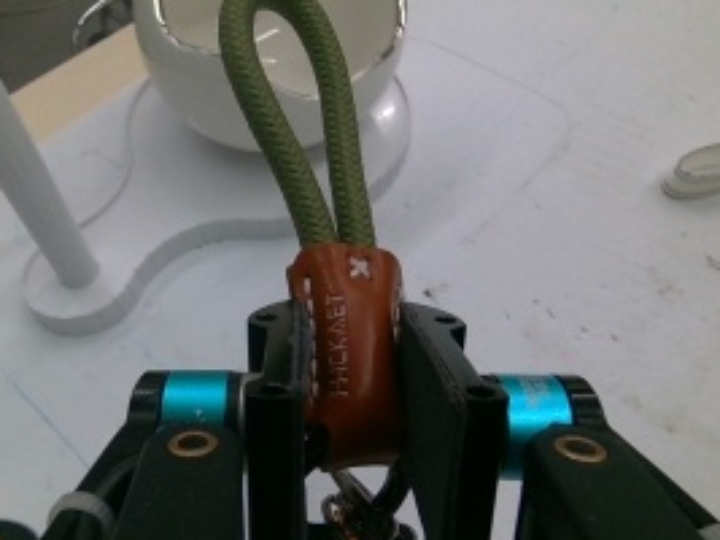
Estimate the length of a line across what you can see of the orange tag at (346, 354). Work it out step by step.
Physical size ≈ 3.5 cm
Endpoints: (344, 243), (348, 465)
Apparent size = sqrt((348 - 344)^2 + (465 - 243)^2) = 222 px
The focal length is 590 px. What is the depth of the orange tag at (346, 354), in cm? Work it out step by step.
Distance = focal length * physical size / apparent size = 590 * 3.5 / 222 = 9.3 cm
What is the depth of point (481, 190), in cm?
32.7
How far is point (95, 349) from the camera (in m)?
0.29
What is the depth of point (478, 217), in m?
0.32
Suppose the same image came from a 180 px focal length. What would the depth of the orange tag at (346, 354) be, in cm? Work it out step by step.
Distance = focal length * physical size / apparent size = 180 * 3.5 / 222 = 2.8 cm
